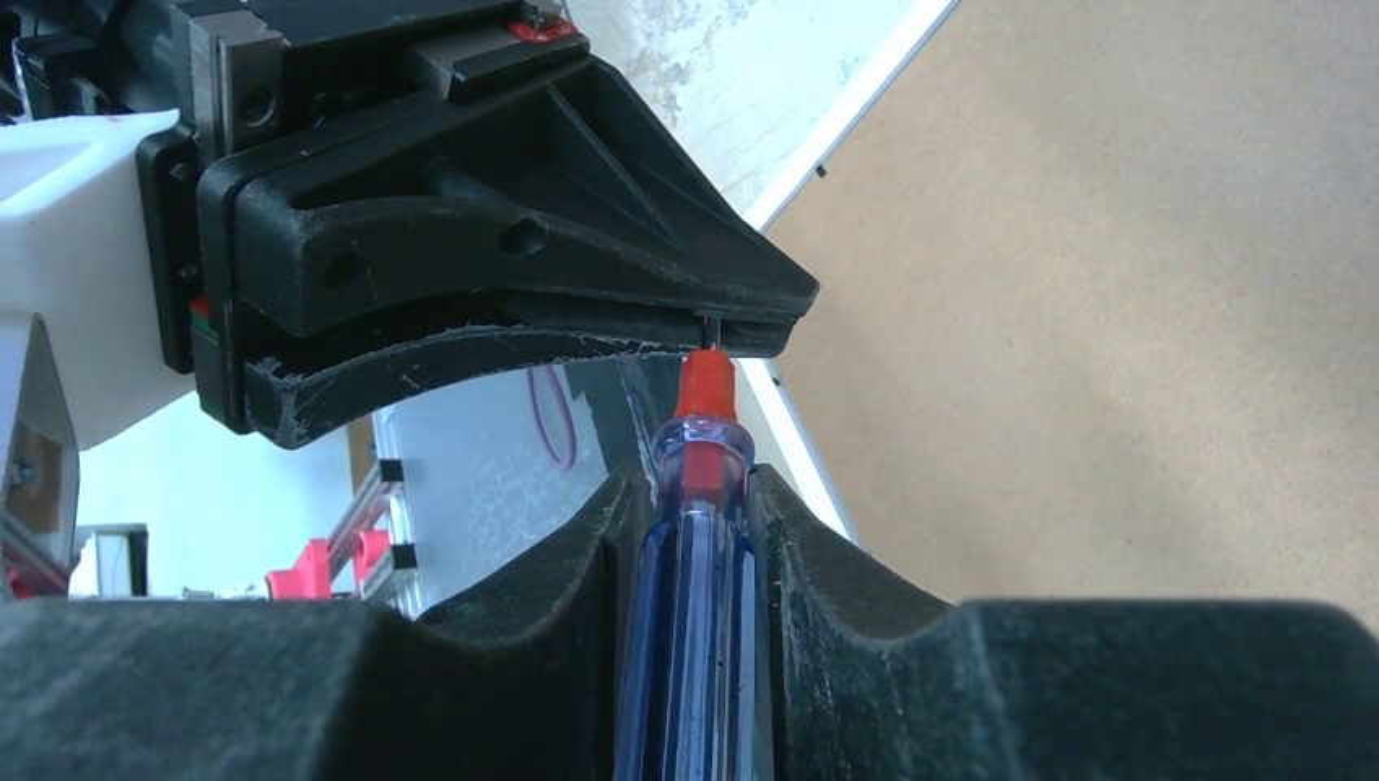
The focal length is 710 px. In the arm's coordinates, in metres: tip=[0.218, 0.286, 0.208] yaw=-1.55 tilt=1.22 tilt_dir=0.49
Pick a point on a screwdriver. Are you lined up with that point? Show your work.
Screwdriver: pixel (691, 619)
Where the gripper would land if lowered vertically: (1082, 471)
Gap right in the image ≈ 0.031 m (as if seen from straight overhead; perspective puts the point's pixel left of the landing spot)
Gap up in the image ≈ -0.022 m
Image right, in the arm's axes = (cos(yaw), sin(yaw)) = (cos(-1.55), sin(-1.55)) = (0.021, -1.000)
Image up, in the arm's axes = (-sin(yaw), cos(yaw)) = (1.000, 0.021)
Move = gap right × image right + gap up × image up = 0.031 × (0.021, -1.000) + (-0.022) × (1.000, 0.021) = (-0.021, -0.031) m
New position = tip + move = (0.218, 0.286) + (-0.021, -0.031) = (0.197, 0.255) m
Distance to move = √((-0.021)² + (-0.031)²) = 0.037 m
Lined up (within 0.02 m)? 0.037 ≥ 0.02, so no
